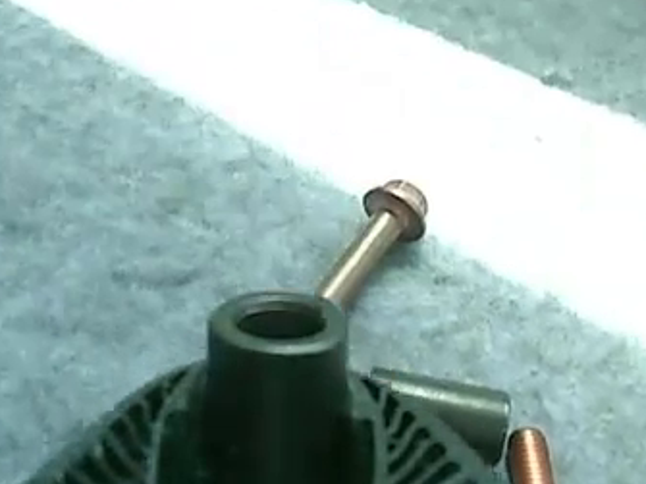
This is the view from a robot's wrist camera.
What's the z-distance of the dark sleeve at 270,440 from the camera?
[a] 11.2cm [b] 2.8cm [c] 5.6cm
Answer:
[a]
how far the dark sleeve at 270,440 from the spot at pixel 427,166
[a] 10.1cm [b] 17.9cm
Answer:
[b]
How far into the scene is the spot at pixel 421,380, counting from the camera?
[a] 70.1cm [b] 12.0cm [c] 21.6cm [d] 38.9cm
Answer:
[c]
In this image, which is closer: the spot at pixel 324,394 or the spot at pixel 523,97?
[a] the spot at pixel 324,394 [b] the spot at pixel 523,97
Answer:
[a]
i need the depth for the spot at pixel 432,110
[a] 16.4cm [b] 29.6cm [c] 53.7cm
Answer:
[b]
